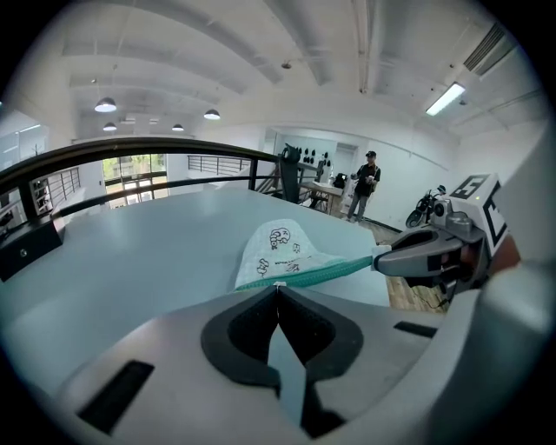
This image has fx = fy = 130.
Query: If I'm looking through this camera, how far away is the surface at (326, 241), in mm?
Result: roughly 378 millimeters
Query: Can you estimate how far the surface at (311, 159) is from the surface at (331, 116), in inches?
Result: roughly 75.0 inches
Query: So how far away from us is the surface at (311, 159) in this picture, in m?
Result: roughly 4.923 meters
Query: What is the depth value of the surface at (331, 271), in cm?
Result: roughly 13.2 centimeters
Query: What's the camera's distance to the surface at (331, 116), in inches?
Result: roughly 123.2 inches
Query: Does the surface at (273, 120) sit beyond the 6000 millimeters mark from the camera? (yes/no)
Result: no
